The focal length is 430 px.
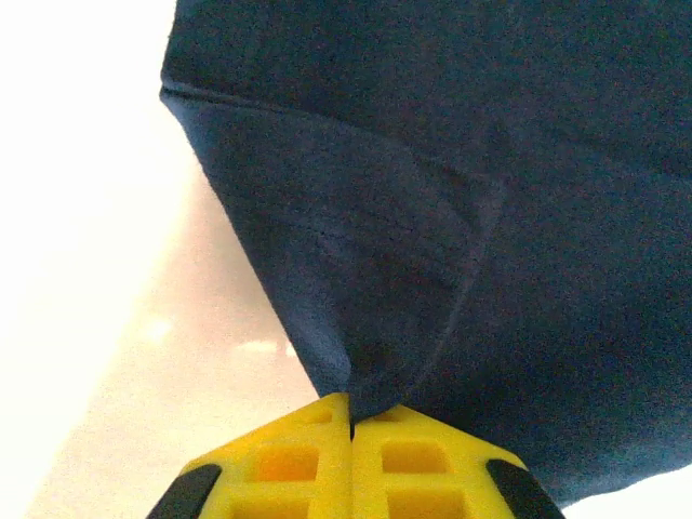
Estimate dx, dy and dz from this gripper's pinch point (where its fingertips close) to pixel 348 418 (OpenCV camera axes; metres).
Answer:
(-0.001, -0.005, -0.015)

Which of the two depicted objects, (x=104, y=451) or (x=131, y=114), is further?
(x=104, y=451)

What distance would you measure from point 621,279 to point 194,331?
0.137 m

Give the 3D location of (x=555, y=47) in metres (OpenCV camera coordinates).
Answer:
(0.058, -0.059, 0.117)

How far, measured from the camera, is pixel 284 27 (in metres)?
0.106

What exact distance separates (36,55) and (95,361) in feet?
0.271

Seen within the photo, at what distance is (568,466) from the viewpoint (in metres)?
0.140

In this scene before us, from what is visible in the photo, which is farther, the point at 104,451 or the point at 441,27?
the point at 104,451

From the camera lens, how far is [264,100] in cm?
11.1

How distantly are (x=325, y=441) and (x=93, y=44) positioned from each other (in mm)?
108

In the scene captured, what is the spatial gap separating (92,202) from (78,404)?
6.1cm

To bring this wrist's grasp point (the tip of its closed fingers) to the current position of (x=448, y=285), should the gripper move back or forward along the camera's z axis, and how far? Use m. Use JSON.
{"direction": "forward", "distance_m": 0.035}

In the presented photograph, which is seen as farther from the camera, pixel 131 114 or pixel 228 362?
pixel 228 362

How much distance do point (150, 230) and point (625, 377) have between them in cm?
15.7

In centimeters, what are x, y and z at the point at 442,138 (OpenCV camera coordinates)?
(2.7, -3.4, 11.9)

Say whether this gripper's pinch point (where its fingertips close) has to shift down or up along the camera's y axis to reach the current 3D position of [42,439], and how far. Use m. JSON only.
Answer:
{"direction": "down", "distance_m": 0.020}

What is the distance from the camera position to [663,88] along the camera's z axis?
4.85 inches

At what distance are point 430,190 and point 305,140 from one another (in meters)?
0.038

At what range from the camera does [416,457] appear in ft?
0.238

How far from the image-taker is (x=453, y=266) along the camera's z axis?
0.128m

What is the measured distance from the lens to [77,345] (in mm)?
122

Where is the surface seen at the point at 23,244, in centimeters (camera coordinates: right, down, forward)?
(-8.7, -0.4, 11.3)

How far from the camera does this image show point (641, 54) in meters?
0.120

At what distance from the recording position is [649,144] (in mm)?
128

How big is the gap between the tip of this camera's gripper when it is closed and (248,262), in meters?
0.055
